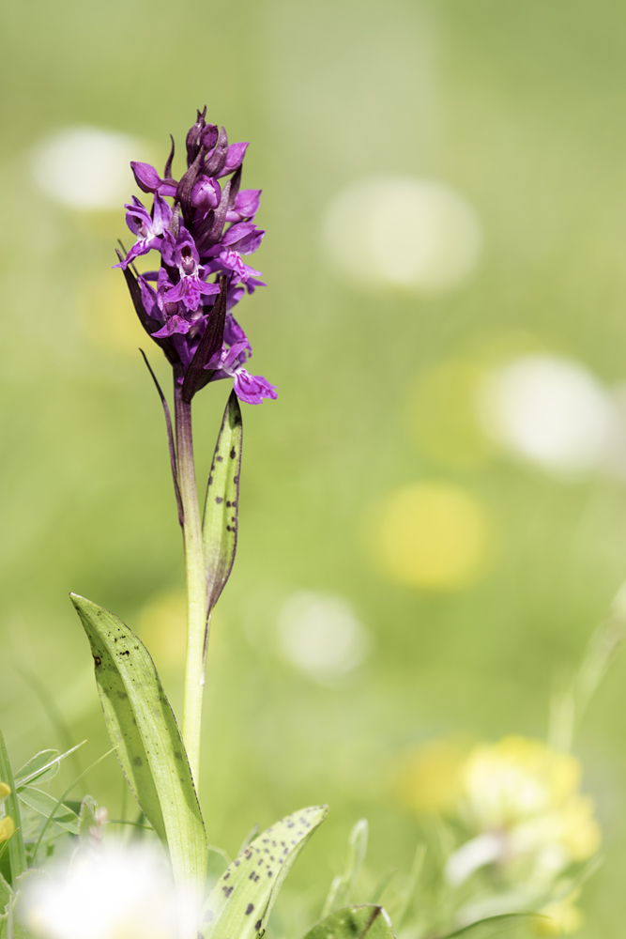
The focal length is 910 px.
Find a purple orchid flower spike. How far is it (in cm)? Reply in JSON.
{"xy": [198, 260], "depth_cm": 18.3}
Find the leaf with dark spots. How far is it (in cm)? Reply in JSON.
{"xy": [146, 740], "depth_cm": 17.8}
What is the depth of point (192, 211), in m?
0.186
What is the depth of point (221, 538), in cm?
19.3
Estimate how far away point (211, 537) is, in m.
0.193
